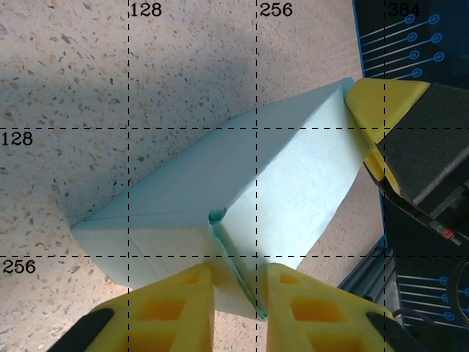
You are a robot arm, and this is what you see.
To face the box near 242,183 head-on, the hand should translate 1 mm to the right and 27 mm up.
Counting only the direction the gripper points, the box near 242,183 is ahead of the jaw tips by 16 mm.
